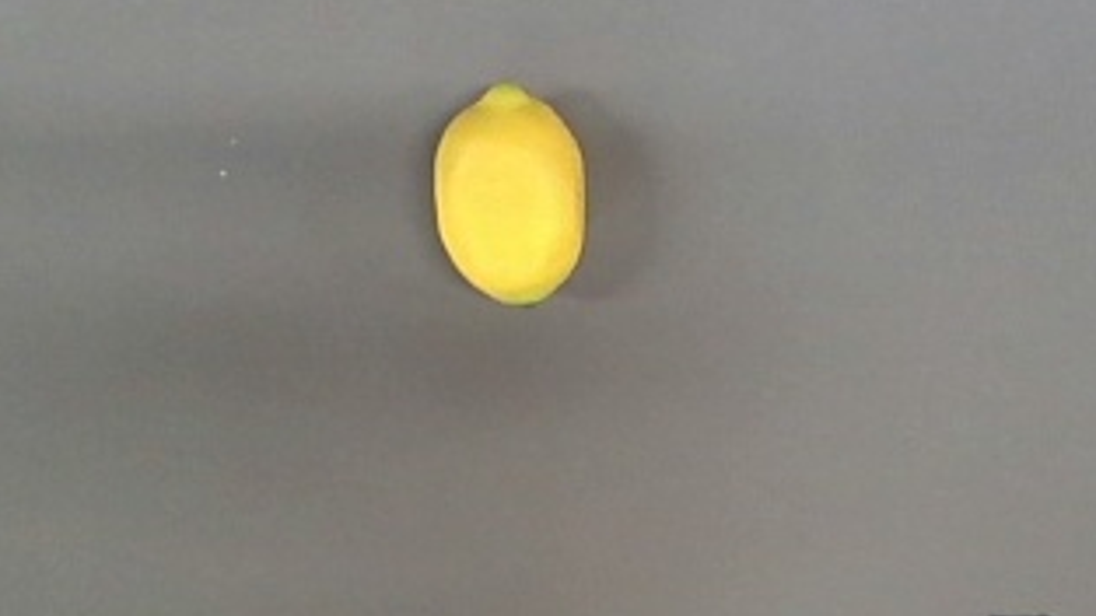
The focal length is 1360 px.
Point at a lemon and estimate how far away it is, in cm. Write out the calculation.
Location: (509, 162)
Edge pixels: (509, 85), (509, 302)
Size in the image = 302 − 85 = 217 px
Real size ≈ 8.8 cm
Depth = focal length × real size / size in the image = 1360 × 8.8 / 217 = 55.2 cm
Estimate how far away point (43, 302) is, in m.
0.610
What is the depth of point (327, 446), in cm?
61.5
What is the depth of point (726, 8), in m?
0.577
